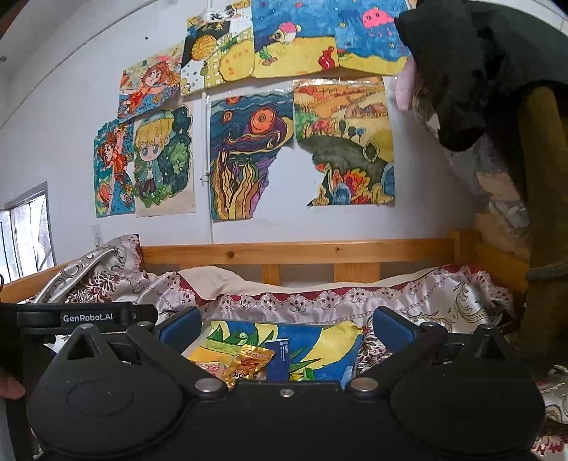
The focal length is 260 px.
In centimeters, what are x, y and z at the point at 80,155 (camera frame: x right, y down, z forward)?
(-91.1, -39.3, 85.7)

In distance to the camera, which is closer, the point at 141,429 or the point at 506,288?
the point at 141,429

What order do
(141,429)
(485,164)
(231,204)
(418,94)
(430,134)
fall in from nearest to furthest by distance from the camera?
1. (141,429)
2. (485,164)
3. (418,94)
4. (430,134)
5. (231,204)

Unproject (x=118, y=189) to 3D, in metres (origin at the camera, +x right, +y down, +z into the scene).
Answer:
(-0.630, -0.205, 0.833)

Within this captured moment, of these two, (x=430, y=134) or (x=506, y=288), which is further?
(x=430, y=134)

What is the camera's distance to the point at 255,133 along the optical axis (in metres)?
0.708

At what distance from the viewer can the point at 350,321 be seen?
0.499m

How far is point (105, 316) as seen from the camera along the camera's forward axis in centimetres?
13.9

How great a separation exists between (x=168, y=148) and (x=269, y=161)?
1.158ft

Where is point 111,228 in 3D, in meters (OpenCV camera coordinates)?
(-0.686, -0.065, 0.869)

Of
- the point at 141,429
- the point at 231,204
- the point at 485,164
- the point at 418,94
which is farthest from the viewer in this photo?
the point at 231,204

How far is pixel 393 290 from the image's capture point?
0.571m

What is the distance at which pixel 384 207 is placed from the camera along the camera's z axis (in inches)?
26.63

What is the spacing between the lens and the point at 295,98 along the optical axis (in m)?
0.666

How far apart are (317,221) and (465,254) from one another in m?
0.410

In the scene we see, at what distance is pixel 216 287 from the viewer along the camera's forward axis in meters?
0.678

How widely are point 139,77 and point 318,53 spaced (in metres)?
0.667

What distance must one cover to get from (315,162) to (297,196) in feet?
0.350

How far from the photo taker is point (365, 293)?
0.572 m

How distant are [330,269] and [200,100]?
649 mm

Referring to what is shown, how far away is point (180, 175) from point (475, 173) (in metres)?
0.794

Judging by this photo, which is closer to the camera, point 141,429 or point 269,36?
point 141,429

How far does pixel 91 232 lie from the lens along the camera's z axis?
2.962 feet
